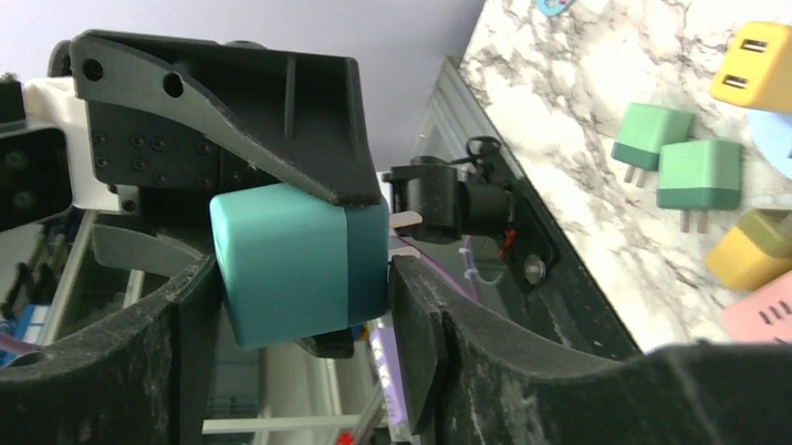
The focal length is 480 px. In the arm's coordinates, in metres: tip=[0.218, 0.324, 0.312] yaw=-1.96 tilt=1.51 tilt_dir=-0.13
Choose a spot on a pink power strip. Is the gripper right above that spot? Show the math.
Pink power strip: pixel (759, 319)
Spot straight below the gripper: right of the image
Error right in the image ≈ -0.065 m
Error up in the image ≈ 0.004 m
Image right, in the arm's axes = (cos(yaw), sin(yaw)) = (cos(-1.96), sin(-1.96)) = (-0.379, -0.925)
Image up, in the arm's axes = (-sin(yaw), cos(yaw)) = (0.925, -0.379)
Move = error right * image right + error up * image up = -0.065 * (-0.379, -0.925) + 0.004 * (0.925, -0.379) = (0.028, 0.059) m
Target = tip + move = (0.218, 0.324) + (0.028, 0.059) = (0.246, 0.383) m
Length of the move = sqrt(0.028^2 + 0.059^2) = 0.065 m
Lined up (within 0.02 m)? 0.065 >= 0.02, so no
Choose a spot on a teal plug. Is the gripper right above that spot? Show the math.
Teal plug: pixel (700, 164)
Spot straight below the gripper: right of the image
Error right in the image ≈ -0.064 m
Error up in the image ≈ 0.103 m
Image right, in the arm's axes = (cos(yaw), sin(yaw)) = (cos(-1.96), sin(-1.96)) = (-0.379, -0.925)
Image up, in the arm's axes = (-sin(yaw), cos(yaw)) = (0.925, -0.379)
Move = error right * image right + error up * image up = -0.064 * (-0.379, -0.925) + 0.103 * (0.925, -0.379) = (0.120, 0.020) m
Target = tip + move = (0.218, 0.324) + (0.120, 0.020) = (0.338, 0.344) m
Length of the move = sqrt(0.120^2 + 0.020^2) = 0.122 m
Lined up (within 0.02 m)? 0.122 >= 0.02, so no
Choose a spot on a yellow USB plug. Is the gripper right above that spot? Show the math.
Yellow USB plug: pixel (756, 76)
Spot straight below the gripper: right of the image
Error right in the image ≈ 0.011 m, ignoring height (the point only appears left of the landing spot because of the viewpoint)
Error up in the image ≈ 0.105 m
Image right, in the arm's axes = (cos(yaw), sin(yaw)) = (cos(-1.96), sin(-1.96)) = (-0.379, -0.925)
Image up, in the arm's axes = (-sin(yaw), cos(yaw)) = (0.925, -0.379)
Move = error right * image right + error up * image up = 0.011 * (-0.379, -0.925) + 0.105 * (0.925, -0.379) = (0.093, -0.050) m
Target = tip + move = (0.218, 0.324) + (0.093, -0.050) = (0.311, 0.274) m
Length of the move = sqrt(0.093^2 + (-0.050)^2) = 0.106 m
Lined up (within 0.02 m)? 0.106 >= 0.02, so no
